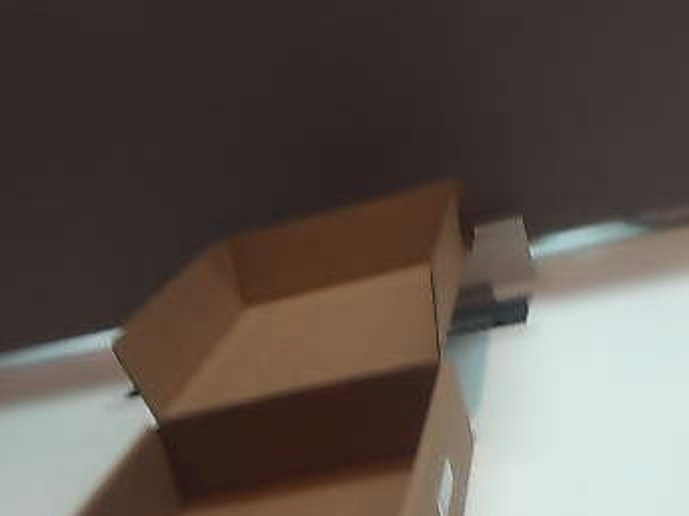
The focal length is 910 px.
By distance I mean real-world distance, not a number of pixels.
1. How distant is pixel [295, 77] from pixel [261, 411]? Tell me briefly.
The estimated distance from pixel [295, 77] to pixel [261, 411] is 322 mm.
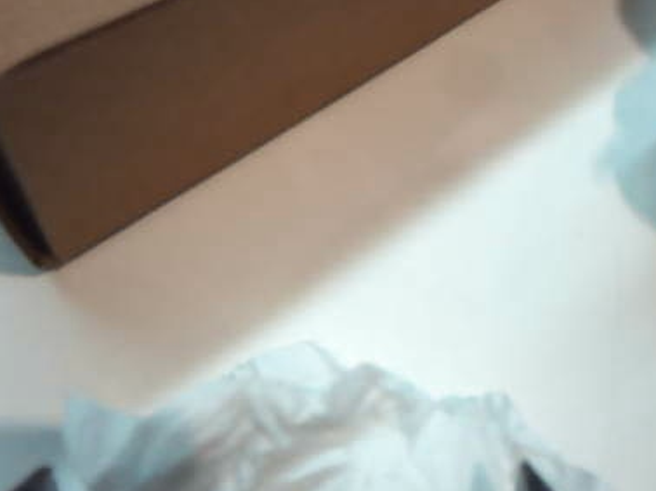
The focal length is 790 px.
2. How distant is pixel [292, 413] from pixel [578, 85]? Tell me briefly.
The estimated distance from pixel [292, 413] to pixel [578, 85] is 106 mm.
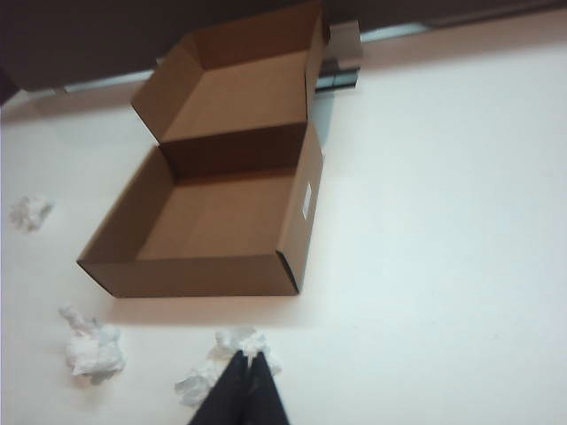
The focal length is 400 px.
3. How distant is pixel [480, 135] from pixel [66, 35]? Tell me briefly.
The estimated distance from pixel [480, 135] to pixel [66, 35] is 765 mm.
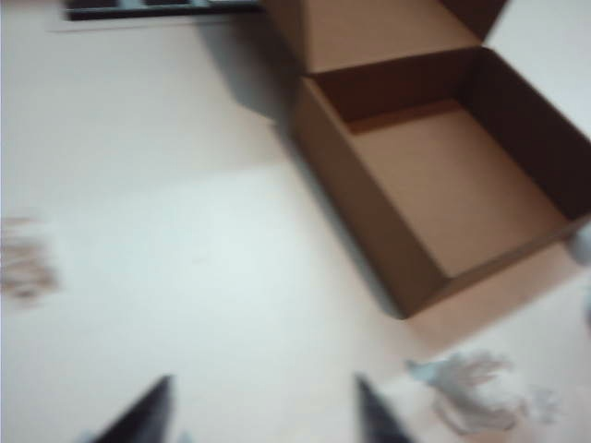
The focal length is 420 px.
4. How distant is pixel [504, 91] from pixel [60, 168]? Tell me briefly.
The estimated distance from pixel [504, 91] to pixel [60, 168] is 381 mm.
